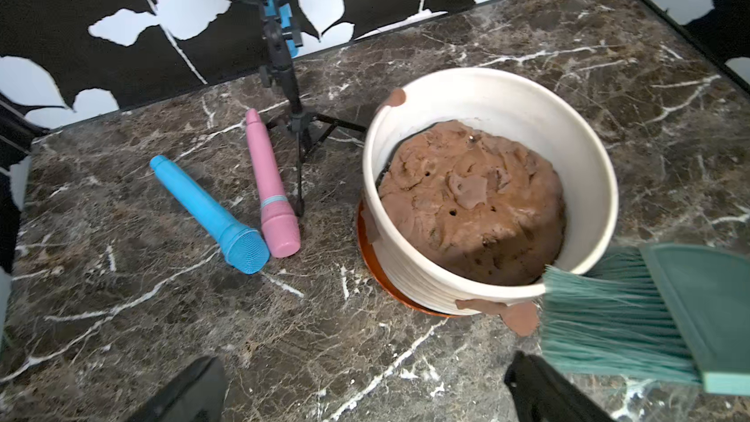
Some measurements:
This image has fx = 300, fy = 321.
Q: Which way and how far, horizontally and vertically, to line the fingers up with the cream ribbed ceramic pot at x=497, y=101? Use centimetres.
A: Right by 13.7 cm; up by 3.1 cm.
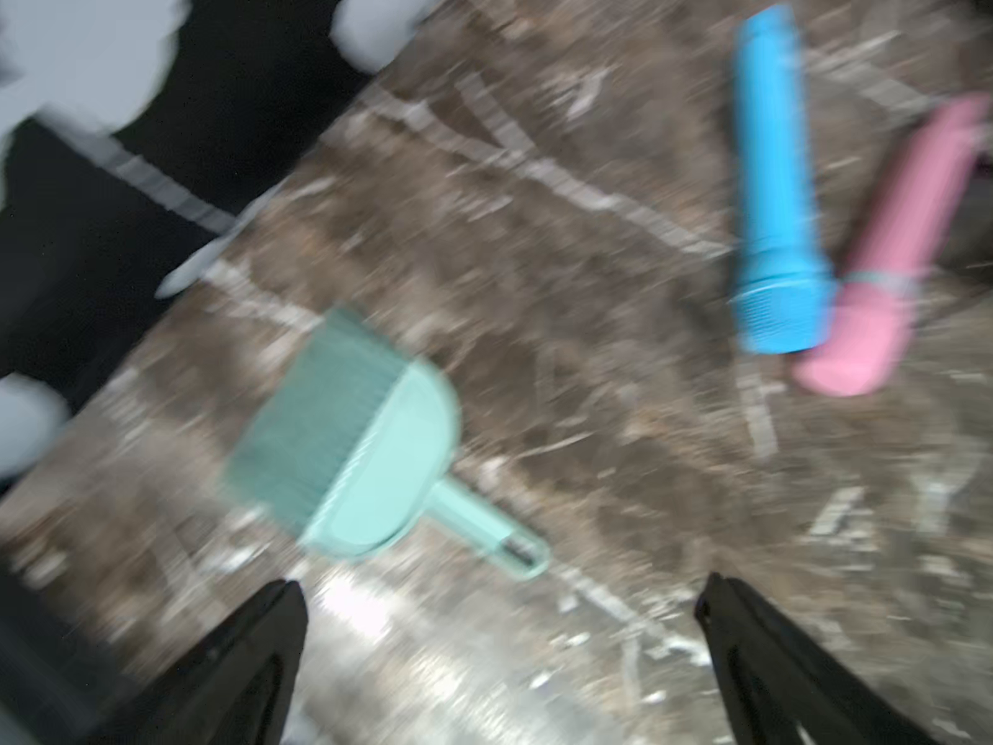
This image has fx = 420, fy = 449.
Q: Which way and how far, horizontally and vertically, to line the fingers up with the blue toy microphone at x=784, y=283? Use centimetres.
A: Right by 16.7 cm; up by 1.5 cm.
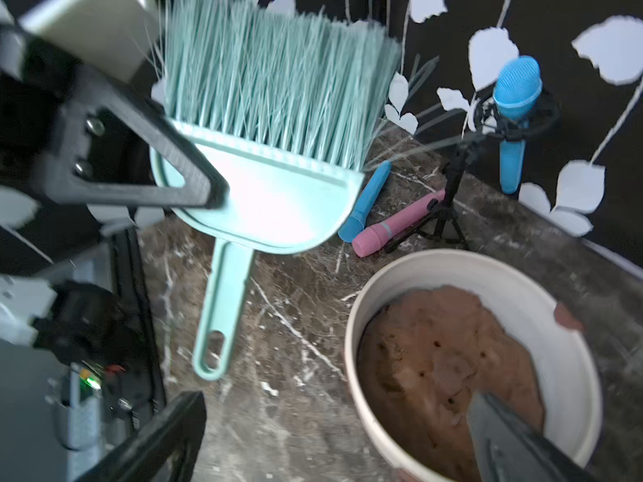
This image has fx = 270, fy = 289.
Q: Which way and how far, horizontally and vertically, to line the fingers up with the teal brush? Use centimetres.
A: Left by 3.0 cm; up by 9.6 cm.
